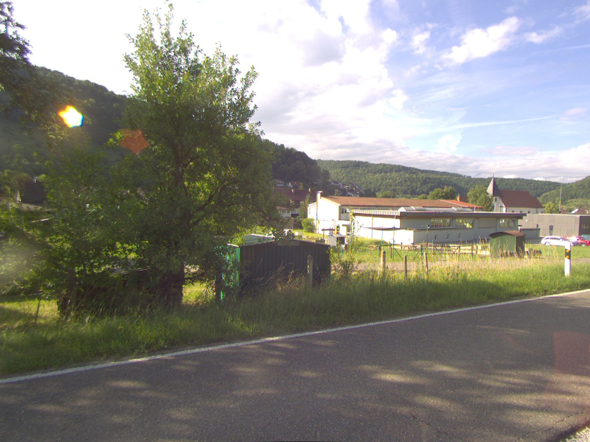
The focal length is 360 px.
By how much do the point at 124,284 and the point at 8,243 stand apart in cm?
174

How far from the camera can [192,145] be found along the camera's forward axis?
641 centimetres

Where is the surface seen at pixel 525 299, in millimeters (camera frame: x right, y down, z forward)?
(4642, 1517, 7217)

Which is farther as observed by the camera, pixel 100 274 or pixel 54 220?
pixel 54 220

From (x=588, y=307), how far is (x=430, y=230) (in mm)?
53661

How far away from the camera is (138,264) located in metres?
6.24

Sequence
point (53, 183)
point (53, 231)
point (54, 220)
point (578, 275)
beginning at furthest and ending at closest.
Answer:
point (578, 275)
point (54, 220)
point (53, 183)
point (53, 231)

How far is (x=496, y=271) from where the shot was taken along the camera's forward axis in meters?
9.10

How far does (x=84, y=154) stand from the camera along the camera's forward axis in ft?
21.1

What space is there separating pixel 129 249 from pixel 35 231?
1.82 metres

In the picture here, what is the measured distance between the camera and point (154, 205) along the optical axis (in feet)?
18.7

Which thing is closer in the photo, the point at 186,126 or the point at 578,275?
the point at 186,126

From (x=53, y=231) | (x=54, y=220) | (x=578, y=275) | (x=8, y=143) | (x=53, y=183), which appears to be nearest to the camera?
(x=8, y=143)

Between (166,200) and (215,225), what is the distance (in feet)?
7.16

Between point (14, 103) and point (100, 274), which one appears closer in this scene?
point (100, 274)

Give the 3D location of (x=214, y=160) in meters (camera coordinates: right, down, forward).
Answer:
(-1.55, -1.12, 7.03)

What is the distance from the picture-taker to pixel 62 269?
6.17 m

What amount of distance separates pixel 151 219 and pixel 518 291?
25.2 feet

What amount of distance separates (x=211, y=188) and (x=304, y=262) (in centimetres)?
279

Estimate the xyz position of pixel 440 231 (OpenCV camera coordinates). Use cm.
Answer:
(2383, 159, 5888)

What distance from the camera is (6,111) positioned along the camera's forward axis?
7010 mm

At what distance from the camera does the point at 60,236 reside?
244 inches

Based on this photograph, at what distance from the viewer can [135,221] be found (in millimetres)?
5406
